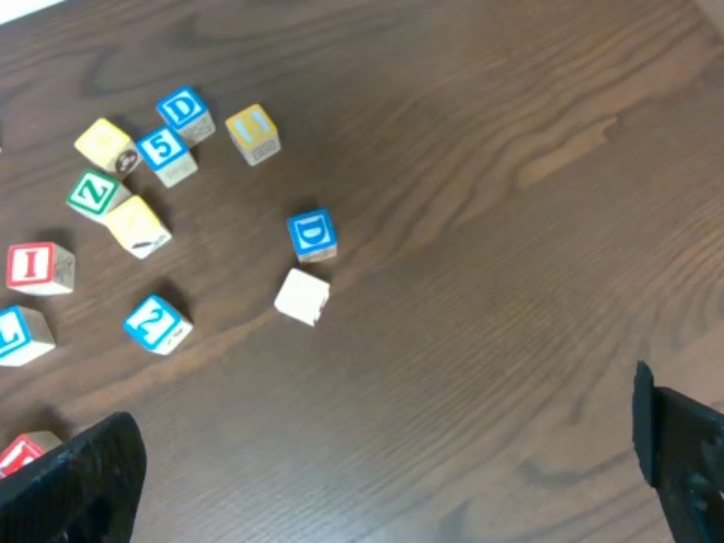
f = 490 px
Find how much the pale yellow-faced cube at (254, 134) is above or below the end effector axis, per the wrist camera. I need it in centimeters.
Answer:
up by 0.7
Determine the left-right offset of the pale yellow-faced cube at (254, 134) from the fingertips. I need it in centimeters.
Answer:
left by 10.2
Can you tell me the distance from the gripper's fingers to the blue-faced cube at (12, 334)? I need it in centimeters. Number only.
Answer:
34.7
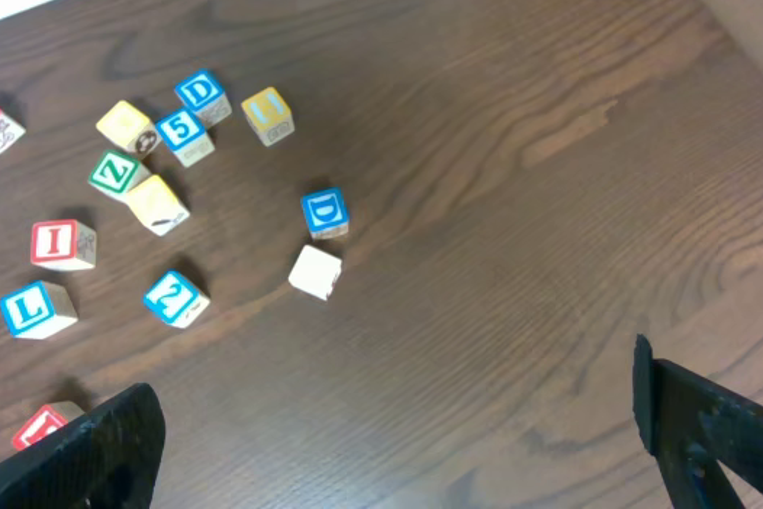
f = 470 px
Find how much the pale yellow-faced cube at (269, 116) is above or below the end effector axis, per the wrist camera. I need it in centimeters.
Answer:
up by 0.7
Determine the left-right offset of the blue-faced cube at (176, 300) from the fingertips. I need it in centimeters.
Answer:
left by 15.7
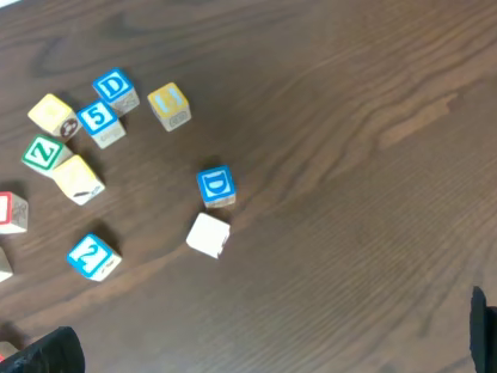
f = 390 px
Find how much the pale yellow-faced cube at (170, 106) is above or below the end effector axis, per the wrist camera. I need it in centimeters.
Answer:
up by 0.7
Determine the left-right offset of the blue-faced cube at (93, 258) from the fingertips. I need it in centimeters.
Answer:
left by 15.7
